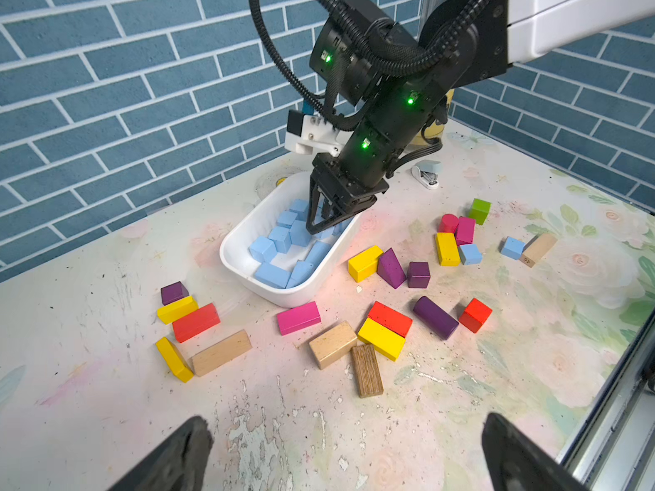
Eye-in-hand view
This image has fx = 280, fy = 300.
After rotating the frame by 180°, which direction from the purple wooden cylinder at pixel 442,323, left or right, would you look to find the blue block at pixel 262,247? right
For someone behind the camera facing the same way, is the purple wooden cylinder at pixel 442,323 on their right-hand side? yes
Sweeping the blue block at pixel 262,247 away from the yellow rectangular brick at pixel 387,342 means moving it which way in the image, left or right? left
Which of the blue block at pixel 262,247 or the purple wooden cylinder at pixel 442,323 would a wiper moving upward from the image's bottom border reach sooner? the purple wooden cylinder
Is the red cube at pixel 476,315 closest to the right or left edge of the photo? right
